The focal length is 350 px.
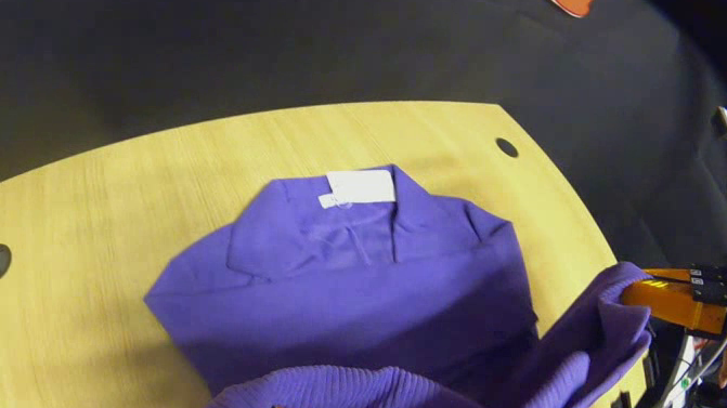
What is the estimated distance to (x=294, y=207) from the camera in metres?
0.38

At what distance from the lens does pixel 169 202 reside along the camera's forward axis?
0.35 m

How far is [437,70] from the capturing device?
1.785 feet

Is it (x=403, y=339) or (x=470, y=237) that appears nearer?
(x=403, y=339)

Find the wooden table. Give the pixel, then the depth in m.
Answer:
[54, 314], 0.229 m

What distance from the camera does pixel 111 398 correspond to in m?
0.20

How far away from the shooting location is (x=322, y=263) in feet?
1.16

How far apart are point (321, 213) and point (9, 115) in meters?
0.39

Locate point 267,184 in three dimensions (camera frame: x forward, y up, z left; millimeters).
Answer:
(394, 28, 110)

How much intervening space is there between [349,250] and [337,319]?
9.0 centimetres

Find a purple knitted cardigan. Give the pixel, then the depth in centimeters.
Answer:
(362,276), 35.7 centimeters

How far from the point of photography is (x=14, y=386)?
6.38 inches

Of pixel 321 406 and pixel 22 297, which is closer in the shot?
pixel 321 406

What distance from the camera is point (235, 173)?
40.2cm

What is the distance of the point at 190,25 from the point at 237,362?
385mm

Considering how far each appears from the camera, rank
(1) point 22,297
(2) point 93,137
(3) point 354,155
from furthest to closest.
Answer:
(3) point 354,155 > (2) point 93,137 > (1) point 22,297

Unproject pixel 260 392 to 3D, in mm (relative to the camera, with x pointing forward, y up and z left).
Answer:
(129, -96, 43)

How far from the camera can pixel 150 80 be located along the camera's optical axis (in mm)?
319

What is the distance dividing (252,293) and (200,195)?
151 mm
